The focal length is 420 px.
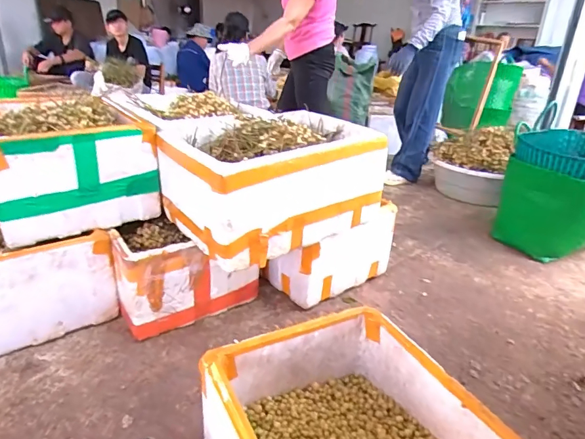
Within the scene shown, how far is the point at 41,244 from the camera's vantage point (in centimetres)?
113.0

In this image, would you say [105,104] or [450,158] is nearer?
[105,104]

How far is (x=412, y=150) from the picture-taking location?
2435mm

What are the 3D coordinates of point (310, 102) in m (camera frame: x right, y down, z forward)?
(0.082, -0.542, 1.949)

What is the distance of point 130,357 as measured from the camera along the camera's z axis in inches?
46.19

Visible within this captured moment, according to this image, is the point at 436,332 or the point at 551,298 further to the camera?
the point at 551,298

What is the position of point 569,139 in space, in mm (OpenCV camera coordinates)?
(1275, -367, 1962)

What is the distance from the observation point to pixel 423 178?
103.80 inches

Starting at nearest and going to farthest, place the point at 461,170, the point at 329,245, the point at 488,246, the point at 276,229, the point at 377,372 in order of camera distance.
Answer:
the point at 377,372 → the point at 276,229 → the point at 329,245 → the point at 488,246 → the point at 461,170

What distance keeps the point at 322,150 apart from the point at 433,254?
3.016 feet

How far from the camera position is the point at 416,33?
2099 mm

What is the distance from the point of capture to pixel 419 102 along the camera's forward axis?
228.3 centimetres

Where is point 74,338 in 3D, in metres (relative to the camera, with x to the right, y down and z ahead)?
(-0.634, 0.345, 1.216)

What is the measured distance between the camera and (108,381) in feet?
3.61

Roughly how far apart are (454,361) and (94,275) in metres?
1.10

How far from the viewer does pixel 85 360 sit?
1.15 meters

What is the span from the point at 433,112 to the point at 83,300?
196.6cm

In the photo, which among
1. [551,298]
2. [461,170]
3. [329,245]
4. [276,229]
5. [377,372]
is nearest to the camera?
[377,372]

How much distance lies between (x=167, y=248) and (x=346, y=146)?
0.58 metres

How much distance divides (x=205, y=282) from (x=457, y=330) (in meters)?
0.84

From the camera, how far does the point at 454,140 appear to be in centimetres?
229.4

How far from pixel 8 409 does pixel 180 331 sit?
452 mm
